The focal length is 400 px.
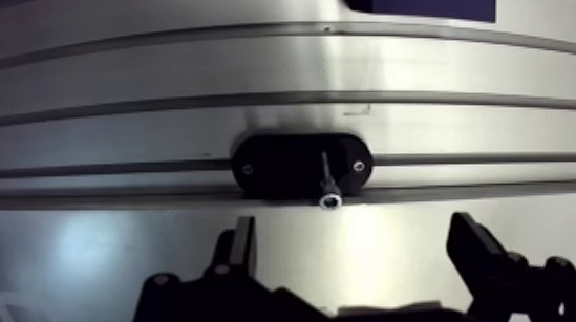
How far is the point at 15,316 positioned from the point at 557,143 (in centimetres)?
58.5

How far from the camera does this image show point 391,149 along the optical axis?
0.302m

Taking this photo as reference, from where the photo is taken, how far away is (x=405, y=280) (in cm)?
33.9

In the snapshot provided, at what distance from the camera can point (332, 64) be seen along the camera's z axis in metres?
0.276

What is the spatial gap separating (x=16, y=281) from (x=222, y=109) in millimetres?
289

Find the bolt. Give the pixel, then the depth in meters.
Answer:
(326, 183), 0.267 meters

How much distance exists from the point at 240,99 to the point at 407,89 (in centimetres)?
12.2

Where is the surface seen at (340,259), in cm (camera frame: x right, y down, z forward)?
(4.4, 8.2, 32.8)

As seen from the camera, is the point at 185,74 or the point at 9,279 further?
the point at 9,279

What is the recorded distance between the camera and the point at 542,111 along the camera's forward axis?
289 mm

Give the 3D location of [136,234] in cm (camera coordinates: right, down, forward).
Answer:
(-12.5, 6.0, 31.3)

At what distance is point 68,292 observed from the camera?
13.35 inches

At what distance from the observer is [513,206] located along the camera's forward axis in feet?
1.014

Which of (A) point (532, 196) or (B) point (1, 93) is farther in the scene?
(A) point (532, 196)

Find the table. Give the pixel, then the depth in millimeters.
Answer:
(103, 82), 276 millimeters

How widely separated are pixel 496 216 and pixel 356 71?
0.176 meters

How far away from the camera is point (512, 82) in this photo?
0.919ft

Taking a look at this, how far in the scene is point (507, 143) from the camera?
0.300m

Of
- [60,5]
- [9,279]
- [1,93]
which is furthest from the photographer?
[9,279]
